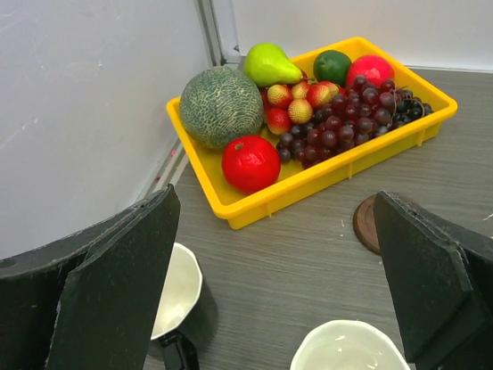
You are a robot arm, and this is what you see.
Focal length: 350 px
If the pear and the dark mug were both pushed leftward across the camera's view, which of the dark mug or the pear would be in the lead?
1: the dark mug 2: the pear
1

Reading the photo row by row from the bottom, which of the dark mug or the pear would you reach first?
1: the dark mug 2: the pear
1

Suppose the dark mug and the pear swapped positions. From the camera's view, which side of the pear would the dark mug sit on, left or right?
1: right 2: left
1

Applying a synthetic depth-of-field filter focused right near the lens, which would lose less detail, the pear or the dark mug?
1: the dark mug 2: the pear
1

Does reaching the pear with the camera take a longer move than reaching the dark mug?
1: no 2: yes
2

